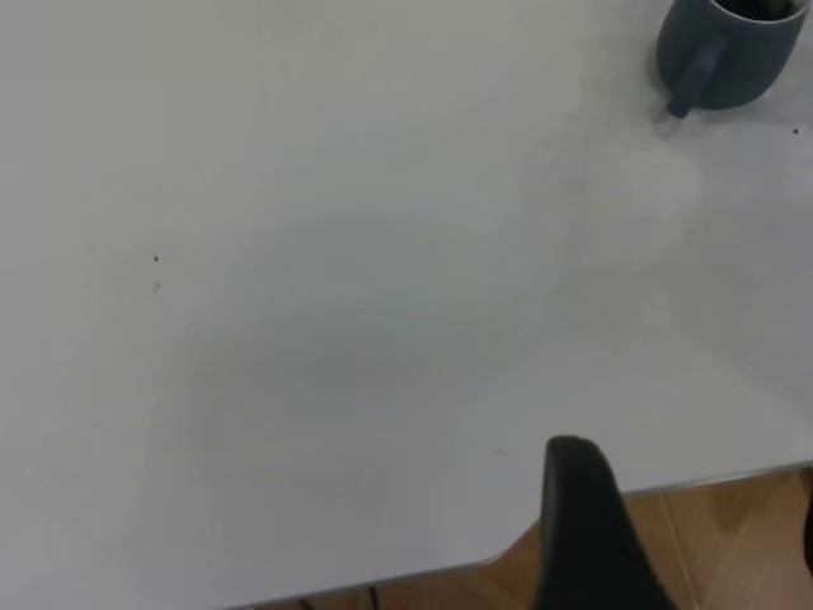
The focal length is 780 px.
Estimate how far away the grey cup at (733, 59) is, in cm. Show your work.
True span ≈ 9.3 cm
Edges: (656, 59), (788, 59)
Apparent span = 788 - 656 = 132 px
Depth = focal length * true span / apparent span = 780 * 9.3 / 132 = 55.0 cm
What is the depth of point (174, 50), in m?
0.617
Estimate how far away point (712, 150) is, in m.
0.586
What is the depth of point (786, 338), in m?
0.524
